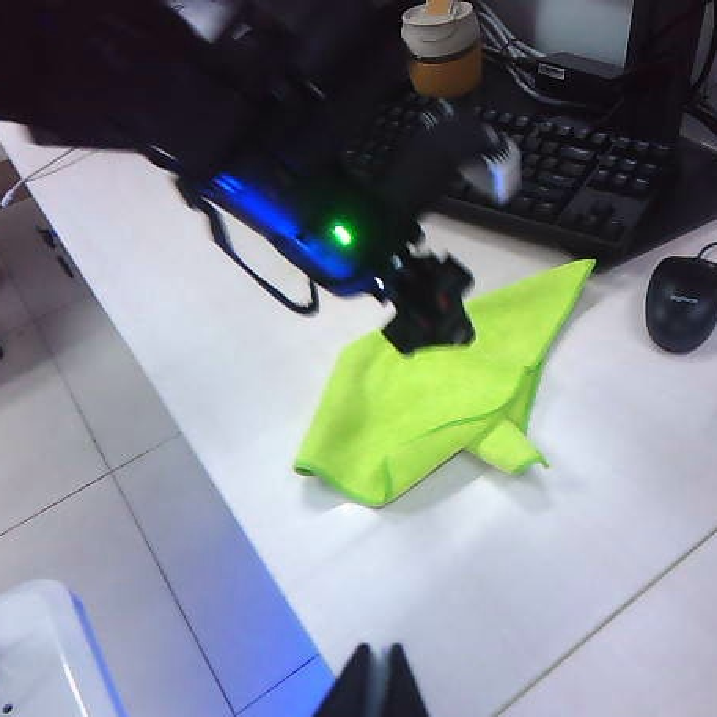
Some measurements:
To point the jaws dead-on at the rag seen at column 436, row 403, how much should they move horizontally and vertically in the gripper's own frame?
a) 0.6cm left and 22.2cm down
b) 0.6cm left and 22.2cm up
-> a)
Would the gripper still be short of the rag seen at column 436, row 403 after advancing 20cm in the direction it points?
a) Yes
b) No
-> a)
